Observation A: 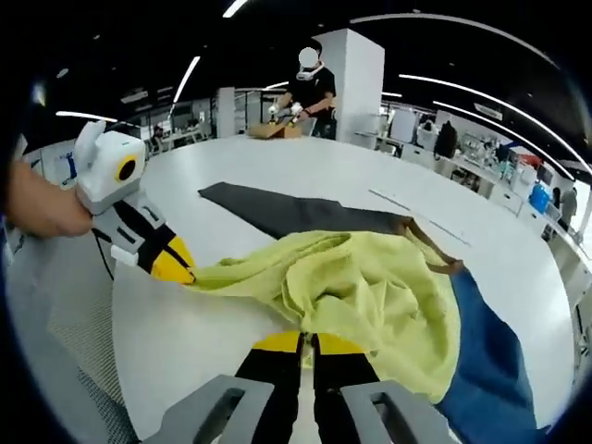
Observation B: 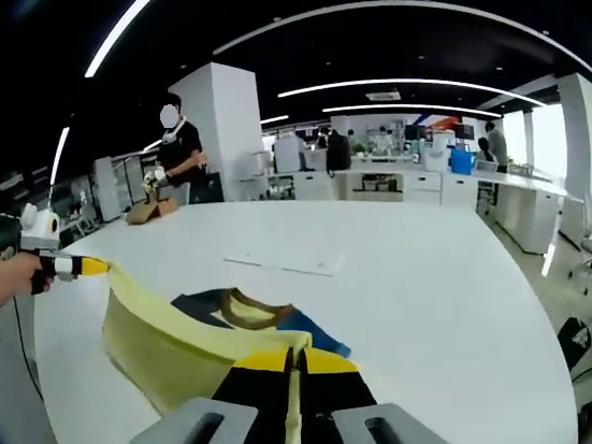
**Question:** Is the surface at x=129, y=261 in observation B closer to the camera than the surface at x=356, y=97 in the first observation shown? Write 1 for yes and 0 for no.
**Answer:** 1

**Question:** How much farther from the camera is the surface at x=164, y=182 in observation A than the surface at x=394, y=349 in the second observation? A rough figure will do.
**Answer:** 28 centimetres

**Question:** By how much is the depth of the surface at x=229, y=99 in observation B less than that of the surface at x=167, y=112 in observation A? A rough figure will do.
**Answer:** 92 centimetres

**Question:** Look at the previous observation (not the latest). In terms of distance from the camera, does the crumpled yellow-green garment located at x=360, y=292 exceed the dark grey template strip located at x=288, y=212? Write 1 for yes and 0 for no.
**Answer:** 0

